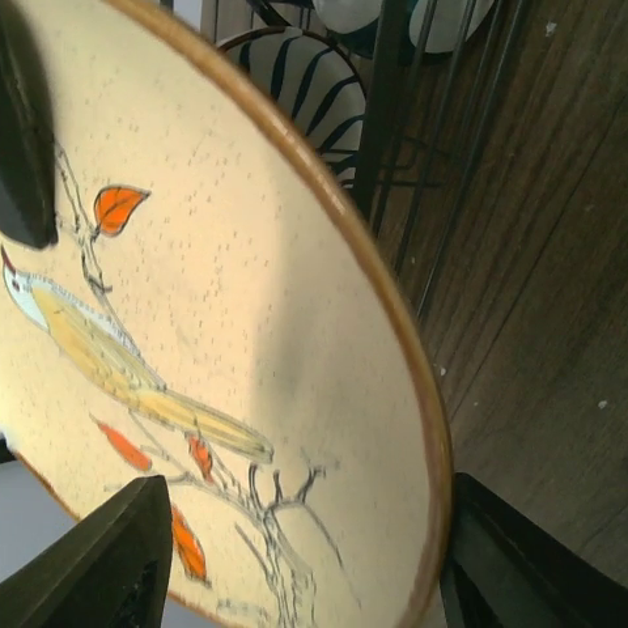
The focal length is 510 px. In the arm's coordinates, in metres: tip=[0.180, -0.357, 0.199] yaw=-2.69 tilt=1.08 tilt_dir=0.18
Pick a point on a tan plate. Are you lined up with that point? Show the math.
Tan plate: at (234, 287)
Spot straight below the gripper: (349, 490)
Error right in the picture ~ -0.014 m
Error up in the picture ~ 0.040 m
Picture right, in the arm's axes = (cos(yaw), sin(yaw)) = (cos(-2.69), sin(-2.69)) = (-0.900, -0.436)
Picture up, in the arm's axes = (-sin(yaw), cos(yaw)) = (0.436, -0.900)
Move = error right * picture right + error up * picture up = -0.014 * (-0.900, -0.436) + 0.040 * (0.436, -0.900) = (0.030, -0.030) m
New position = tip + move = (0.180, -0.357) + (0.030, -0.030) = (0.210, -0.387) m
Length of the move = sqrt(0.030**2 + (-0.030)**2) = 0.042 m
Lined up (within 0.02 m)? 0.042 >= 0.02, so no
